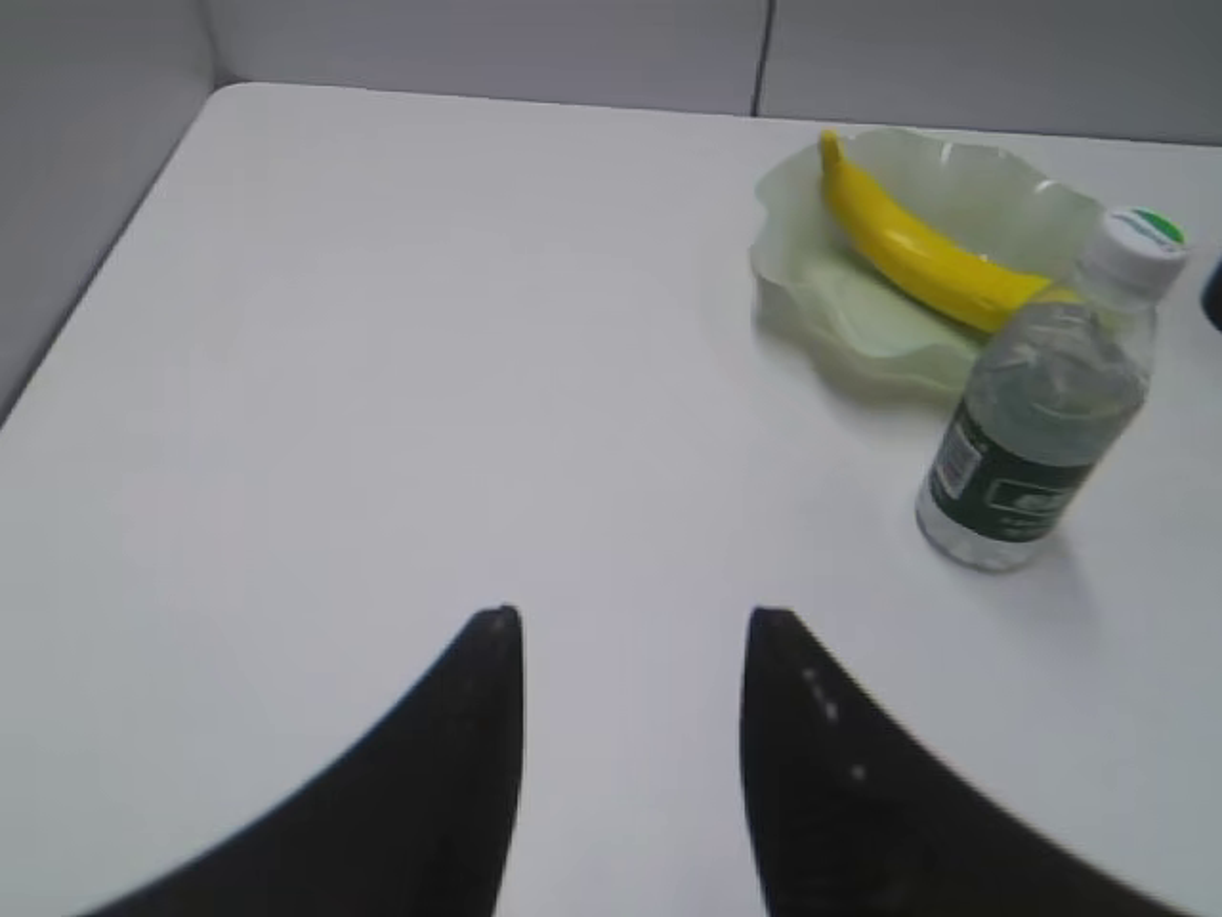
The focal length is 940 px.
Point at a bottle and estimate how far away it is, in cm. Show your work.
Location: (1058, 383)
Endpoints: (940, 550), (1173, 223)
Size in the image = √((1173 − 940)² + (550 − 223)²) = 402 px
True size ≈ 16.6 cm
Distance = focal length × true size / size in the image = 940 × 16.6 / 402 = 38.8 cm
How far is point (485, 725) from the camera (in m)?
0.093
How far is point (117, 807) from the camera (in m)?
0.334
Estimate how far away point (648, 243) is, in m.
0.585
